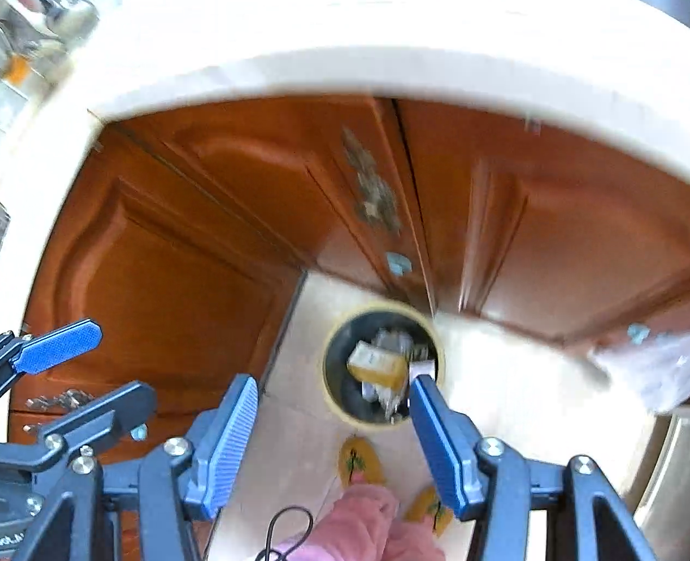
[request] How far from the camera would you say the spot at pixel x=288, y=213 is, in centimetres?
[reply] 47.1 centimetres
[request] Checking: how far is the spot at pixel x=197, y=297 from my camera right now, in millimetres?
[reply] 571 millimetres
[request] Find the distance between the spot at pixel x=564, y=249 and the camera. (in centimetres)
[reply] 27.1 centimetres
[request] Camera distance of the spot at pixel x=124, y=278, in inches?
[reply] 16.2 inches
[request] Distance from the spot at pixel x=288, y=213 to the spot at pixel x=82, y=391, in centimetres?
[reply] 41.6 centimetres
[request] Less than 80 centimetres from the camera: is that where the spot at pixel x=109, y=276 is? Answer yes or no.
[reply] yes
